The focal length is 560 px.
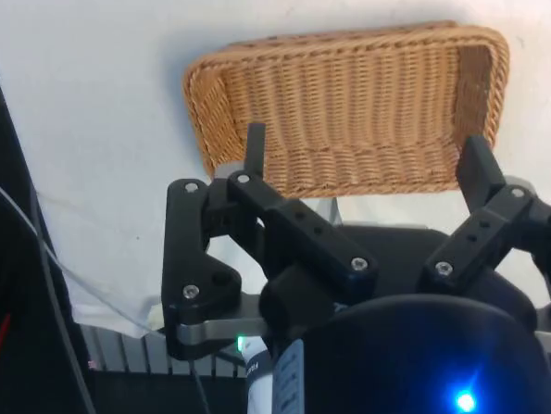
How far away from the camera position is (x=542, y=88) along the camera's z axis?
1.972 feet

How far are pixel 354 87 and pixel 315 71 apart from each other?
45mm

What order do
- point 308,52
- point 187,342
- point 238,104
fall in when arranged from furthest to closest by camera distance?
point 238,104, point 308,52, point 187,342

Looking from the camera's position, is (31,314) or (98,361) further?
(31,314)

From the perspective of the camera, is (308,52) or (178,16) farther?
(178,16)

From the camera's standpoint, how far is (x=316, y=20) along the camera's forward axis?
0.553 meters

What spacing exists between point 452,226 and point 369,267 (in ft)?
2.139

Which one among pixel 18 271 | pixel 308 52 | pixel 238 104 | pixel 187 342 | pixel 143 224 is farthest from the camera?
pixel 18 271

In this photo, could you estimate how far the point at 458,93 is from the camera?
59.1 centimetres

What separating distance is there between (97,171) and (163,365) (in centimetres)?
46.7

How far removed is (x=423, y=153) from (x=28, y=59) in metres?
0.431

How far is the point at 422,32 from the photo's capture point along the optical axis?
1.625 ft

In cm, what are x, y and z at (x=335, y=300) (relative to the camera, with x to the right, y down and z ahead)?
(1.5, 2.3, 13.6)

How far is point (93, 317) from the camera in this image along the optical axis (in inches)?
35.96

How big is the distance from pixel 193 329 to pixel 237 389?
0.967 metres

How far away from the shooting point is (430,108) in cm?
60.6

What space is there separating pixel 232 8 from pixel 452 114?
256mm

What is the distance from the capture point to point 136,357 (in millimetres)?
1006

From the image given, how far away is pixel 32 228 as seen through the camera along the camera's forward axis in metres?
0.775

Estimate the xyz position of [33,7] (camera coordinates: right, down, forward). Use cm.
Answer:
(-23.0, -19.0, 54.8)

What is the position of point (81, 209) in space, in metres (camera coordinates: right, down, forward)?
(-0.253, 0.004, 0.742)

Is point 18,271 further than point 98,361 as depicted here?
Yes

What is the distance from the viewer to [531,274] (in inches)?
32.10
